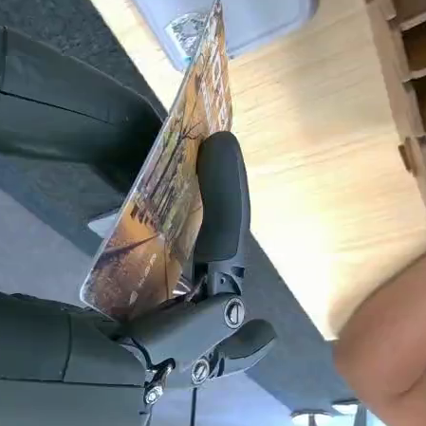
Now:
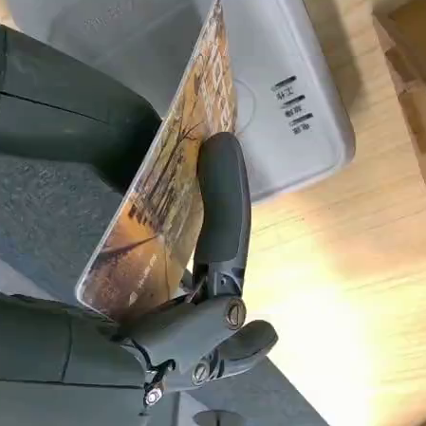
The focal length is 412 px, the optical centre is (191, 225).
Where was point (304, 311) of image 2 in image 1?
[275, 176]
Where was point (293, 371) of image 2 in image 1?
[265, 238]
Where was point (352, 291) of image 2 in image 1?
[316, 156]
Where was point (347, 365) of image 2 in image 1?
[310, 233]
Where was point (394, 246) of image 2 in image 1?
[351, 111]
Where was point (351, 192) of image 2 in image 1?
[318, 56]
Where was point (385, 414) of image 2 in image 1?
[340, 284]
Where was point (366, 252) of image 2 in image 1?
[329, 117]
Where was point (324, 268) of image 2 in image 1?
[293, 132]
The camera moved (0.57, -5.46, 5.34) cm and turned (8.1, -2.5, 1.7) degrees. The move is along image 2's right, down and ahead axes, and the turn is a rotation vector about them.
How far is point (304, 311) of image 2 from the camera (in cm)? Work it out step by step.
In image 1: (275, 176)
Lens distortion: small
Corrected for the turn = (275, 176) rotated by (-8.1, 2.5, -1.7) degrees = (293, 232)
Disparity in y = 232 − 311 = -79 px
Pixels from centre = 232 − 225 = 7 px
Depth = (focal length × move down − pixels from centre × move ahead) ÷ disparity = (412 × (-5.46) − 7 × 5.34) ÷ (-79) = (-2249.52 − 37.38) ÷ (-79) = -2286.9 ÷ (-79) = 28.9 cm
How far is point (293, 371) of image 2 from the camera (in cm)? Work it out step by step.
In image 1: (265, 238)
Lens distortion: small
Corrected for the turn = (265, 238) rotated by (-8.1, 2.5, -1.7) degrees = (286, 295)
Disparity in y = 295 − 371 = -76 px
Pixels from centre = 295 − 225 = 70 px
Depth = (focal length × move down − pixels from centre × move ahead) ÷ disparity = (412 × (-5.46) − 70 × 5.34) ÷ (-76) = (-2249.52 − 373.8) ÷ (-76) = -2623.32 ÷ (-76) = 34.5 cm
